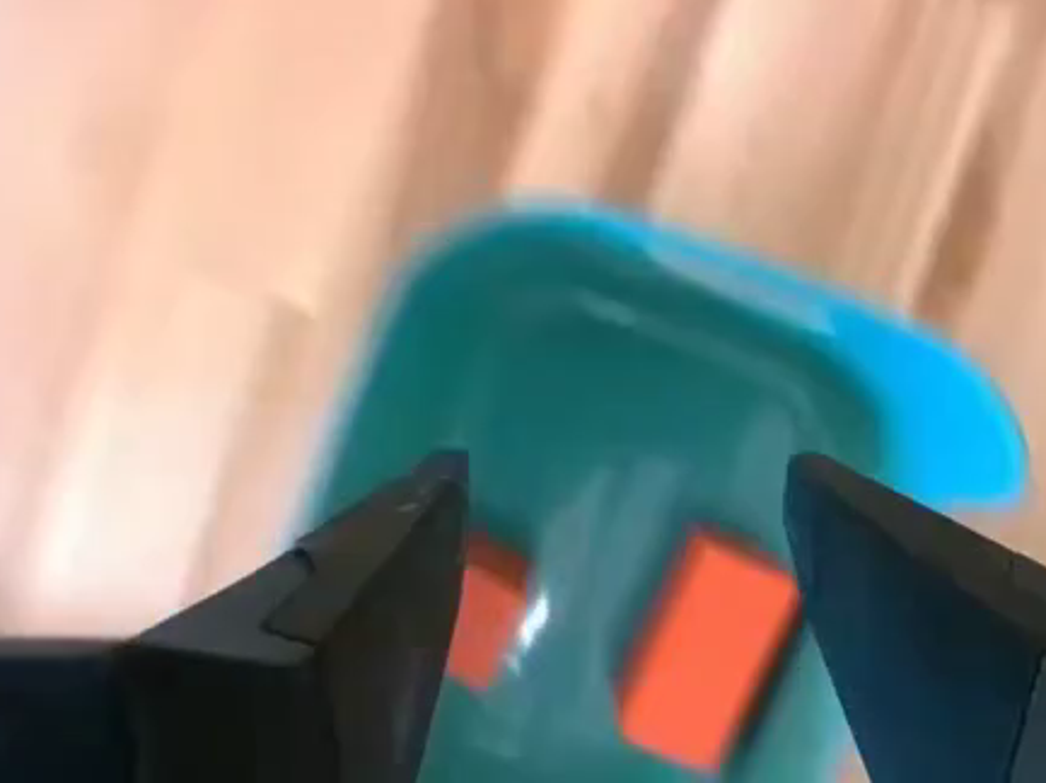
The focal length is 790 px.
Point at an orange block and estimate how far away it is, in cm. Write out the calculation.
Location: (494, 602)
Edge pixels: (476, 689), (501, 547)
Apparent size = √((501 − 476)² + (689 − 547)²) = 144 px
Physical size ≈ 4.1 cm
Distance = focal length × physical size ÷ apparent size = 790 × 4.1 ÷ 144 = 22.5 cm
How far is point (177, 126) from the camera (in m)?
0.242
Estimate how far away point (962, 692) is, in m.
0.068
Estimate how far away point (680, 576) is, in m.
0.225
